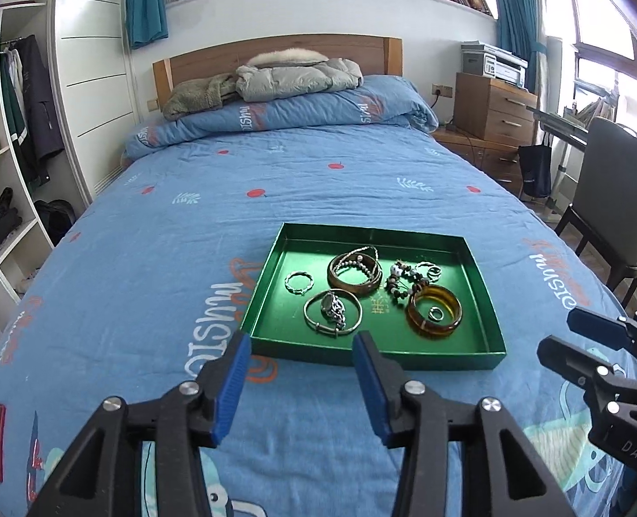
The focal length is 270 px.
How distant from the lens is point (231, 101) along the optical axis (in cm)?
106.2

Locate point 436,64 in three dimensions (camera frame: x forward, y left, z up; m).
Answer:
(1.372, -0.832, 1.337)

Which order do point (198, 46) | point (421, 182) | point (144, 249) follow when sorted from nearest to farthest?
point (144, 249)
point (421, 182)
point (198, 46)

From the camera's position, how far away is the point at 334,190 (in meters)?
0.598

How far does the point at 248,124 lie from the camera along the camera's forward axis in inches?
42.21

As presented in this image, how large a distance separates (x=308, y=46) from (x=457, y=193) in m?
1.326

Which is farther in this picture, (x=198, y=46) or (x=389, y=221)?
(x=198, y=46)

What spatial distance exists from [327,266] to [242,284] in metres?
0.123

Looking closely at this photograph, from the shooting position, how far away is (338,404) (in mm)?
238

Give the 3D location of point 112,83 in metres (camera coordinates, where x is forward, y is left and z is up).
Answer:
(1.015, 1.233, 1.095)

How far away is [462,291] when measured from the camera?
35.0 cm

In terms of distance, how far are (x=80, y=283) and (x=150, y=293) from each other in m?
0.216

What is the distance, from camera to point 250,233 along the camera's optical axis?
1.526ft

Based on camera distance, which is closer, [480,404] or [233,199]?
[480,404]

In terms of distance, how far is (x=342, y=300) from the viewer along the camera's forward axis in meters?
0.342

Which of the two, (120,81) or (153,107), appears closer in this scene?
(120,81)

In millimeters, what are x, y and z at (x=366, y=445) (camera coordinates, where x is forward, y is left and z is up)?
(205, -48, -173)

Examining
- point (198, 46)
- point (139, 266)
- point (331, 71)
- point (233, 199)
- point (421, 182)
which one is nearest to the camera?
point (139, 266)

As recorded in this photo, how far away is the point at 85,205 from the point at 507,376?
1702 millimetres

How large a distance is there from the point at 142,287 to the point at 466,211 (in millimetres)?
657

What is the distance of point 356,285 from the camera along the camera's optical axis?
1.134ft

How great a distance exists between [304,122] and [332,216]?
80.2 cm

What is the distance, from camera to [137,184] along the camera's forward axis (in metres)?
0.739
